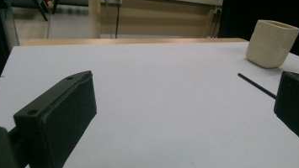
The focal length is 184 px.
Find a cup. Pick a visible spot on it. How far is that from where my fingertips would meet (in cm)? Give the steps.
Where the fingertips would meet: pixel (182, 78), depth: about 11.2 cm
Cup: pixel (271, 43), depth: about 43.8 cm
Forward = object depth - fingertip depth = 43.8 - 11.2 = 32.6 cm
Right of the fingertips: about 24.5 cm
Down from the fingertips: about -7.6 cm
Straight-line distance = sqrt(forward^2 + right^2 + down^2) = sqrt(32.6^2 + 24.5^2 + (-7.6)^2) = 41.5 cm
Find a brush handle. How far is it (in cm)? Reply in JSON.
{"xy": [257, 86], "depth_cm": 37.4}
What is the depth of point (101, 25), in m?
1.559
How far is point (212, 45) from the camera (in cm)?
57.7
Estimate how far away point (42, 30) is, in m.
2.360
